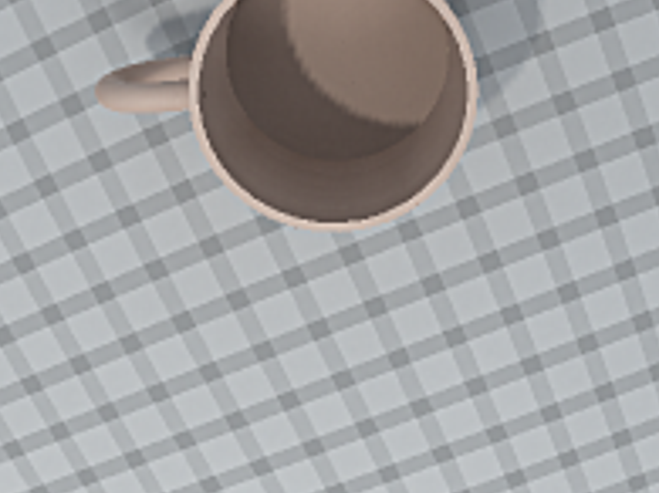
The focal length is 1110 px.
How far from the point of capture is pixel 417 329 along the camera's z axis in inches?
17.45

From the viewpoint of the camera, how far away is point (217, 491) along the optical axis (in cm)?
47.1

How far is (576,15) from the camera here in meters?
0.399

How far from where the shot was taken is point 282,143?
415mm

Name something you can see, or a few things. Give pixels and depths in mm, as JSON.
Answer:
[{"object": "mug", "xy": [322, 86], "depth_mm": 407}]
